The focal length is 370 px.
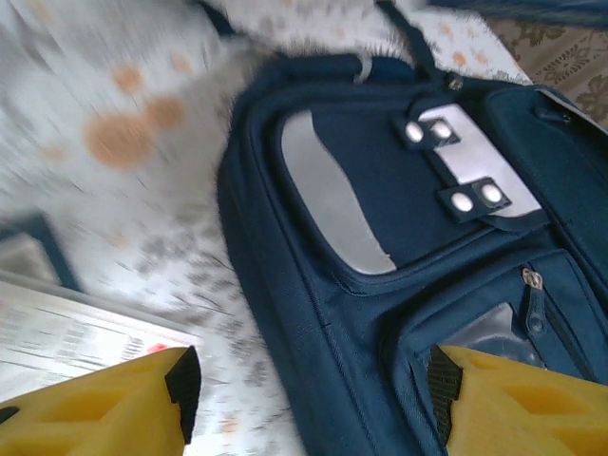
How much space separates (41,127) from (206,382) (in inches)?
8.44

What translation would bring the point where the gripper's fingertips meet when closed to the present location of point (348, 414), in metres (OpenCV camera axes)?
(0.017, 0.051, 0.076)

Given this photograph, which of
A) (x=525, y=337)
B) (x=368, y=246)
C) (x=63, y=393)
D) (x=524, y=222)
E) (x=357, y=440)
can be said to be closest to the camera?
(x=63, y=393)

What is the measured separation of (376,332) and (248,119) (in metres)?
0.14

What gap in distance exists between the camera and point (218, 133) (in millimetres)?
308

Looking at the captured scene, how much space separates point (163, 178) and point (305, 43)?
0.667ft

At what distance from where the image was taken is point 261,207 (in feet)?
0.63

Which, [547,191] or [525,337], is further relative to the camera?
[547,191]

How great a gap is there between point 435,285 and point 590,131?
0.826ft

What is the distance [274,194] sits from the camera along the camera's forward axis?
0.636 feet

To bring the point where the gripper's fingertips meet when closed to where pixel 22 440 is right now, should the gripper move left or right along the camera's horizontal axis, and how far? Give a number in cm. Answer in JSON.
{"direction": "left", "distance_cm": 4.6}

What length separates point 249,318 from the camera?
0.893 feet

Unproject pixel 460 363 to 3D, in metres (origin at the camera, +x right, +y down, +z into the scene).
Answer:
(0.032, 0.028, 0.077)

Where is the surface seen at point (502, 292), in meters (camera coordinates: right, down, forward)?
(0.118, 0.038, 0.223)

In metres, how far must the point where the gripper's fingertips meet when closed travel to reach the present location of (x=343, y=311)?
0.10

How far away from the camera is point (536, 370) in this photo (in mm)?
74

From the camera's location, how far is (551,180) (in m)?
0.28

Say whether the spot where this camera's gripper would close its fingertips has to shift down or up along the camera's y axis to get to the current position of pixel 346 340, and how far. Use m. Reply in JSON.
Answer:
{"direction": "down", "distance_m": 0.021}

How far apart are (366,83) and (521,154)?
0.13 metres

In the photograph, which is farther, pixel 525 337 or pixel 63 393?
pixel 525 337

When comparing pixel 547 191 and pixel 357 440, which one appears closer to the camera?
pixel 357 440

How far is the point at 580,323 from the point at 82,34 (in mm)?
419

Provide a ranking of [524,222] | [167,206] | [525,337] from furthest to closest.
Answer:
[167,206] → [524,222] → [525,337]

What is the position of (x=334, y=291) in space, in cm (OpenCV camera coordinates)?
(1.4, 3.2, 19.0)

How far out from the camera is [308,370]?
0.18 metres

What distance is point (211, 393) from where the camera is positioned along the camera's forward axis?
9.80 inches

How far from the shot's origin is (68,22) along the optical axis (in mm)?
291
